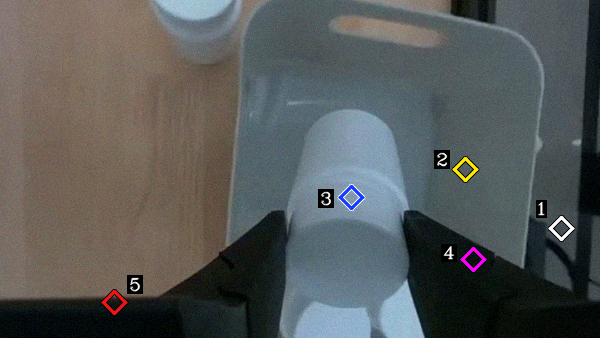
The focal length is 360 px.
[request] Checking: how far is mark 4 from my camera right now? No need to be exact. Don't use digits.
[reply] three inches
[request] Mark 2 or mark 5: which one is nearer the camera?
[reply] mark 5
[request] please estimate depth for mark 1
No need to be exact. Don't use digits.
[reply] forty-nine inches
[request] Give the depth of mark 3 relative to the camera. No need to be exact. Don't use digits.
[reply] four inches
